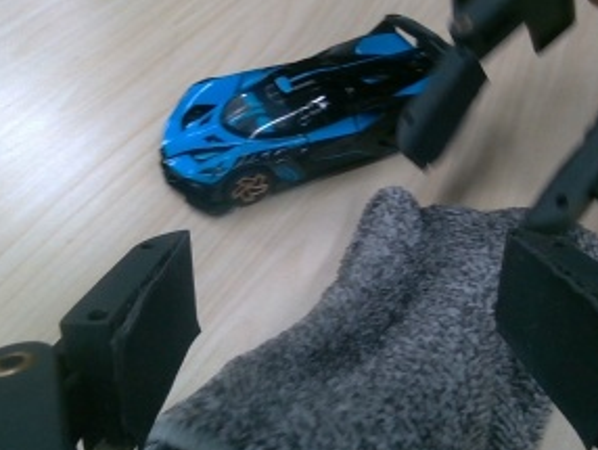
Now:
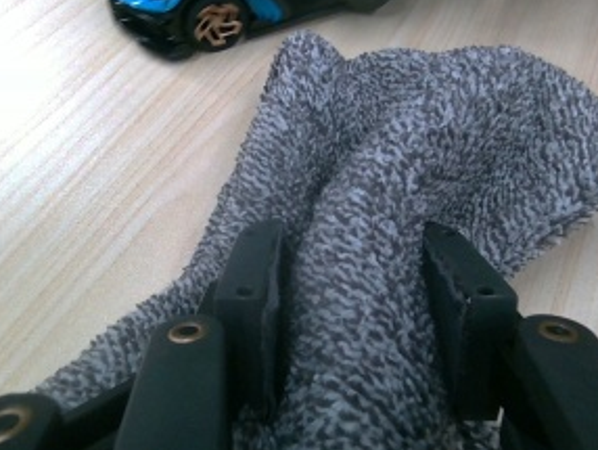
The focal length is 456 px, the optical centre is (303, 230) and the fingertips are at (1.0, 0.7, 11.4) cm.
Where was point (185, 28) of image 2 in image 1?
[224, 192]
